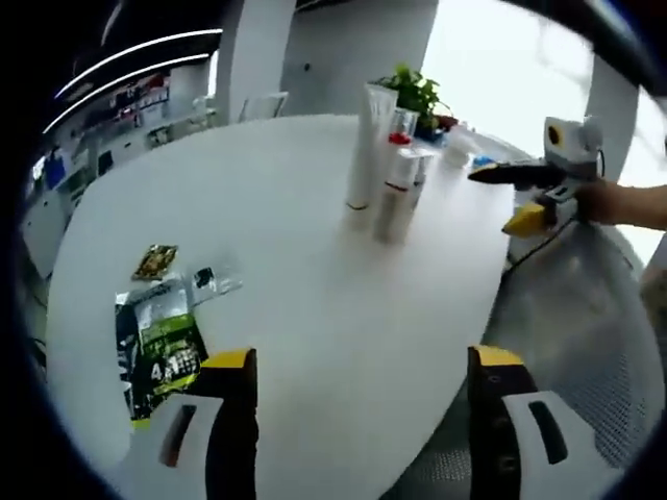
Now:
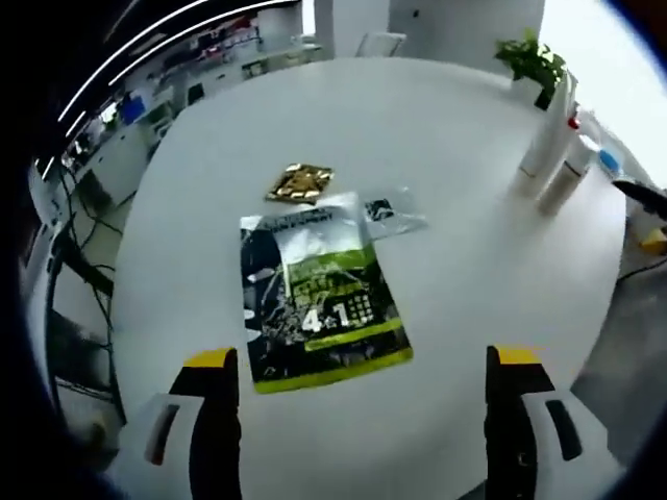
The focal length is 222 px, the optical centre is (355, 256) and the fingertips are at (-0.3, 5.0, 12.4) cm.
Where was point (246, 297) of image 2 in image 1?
[120, 357]
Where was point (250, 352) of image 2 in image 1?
[127, 399]
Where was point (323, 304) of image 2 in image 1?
[162, 359]
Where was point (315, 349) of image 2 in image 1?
[160, 393]
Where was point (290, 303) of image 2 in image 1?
[144, 360]
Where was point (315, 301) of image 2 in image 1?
[157, 357]
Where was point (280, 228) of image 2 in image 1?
[138, 302]
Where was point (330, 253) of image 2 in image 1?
[166, 319]
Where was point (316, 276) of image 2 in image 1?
[157, 338]
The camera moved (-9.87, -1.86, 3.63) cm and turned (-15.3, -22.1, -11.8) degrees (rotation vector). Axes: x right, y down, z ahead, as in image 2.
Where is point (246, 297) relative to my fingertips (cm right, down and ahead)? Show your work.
Match in image 1: (120, 357)
Lens distortion: too large to triangulate
Estimated depth ≈ 16.5 cm
Right of the camera ≈ -9.0 cm
Down from the camera ≈ 3.4 cm
Offset = (right, down, depth) − fingertips = (-9.0, 3.4, 16.5) − (-0.3, 5.0, 12.4) = (-8.7, -1.6, 4.1) cm
Would the fingertips close on that exact spot? no
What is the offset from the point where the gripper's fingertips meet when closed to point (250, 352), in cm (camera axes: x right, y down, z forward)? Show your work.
Match in image 1: (127, 399)
Lens distortion: too large to triangulate
Estimated depth ≈ 14.3 cm
Right of the camera ≈ -7.9 cm
Down from the camera ≈ 7.3 cm
Offset = (right, down, depth) − fingertips = (-7.9, 7.3, 14.3) − (-0.3, 5.0, 12.4) = (-7.6, 2.3, 1.9) cm
Would the fingertips close on that exact spot? no
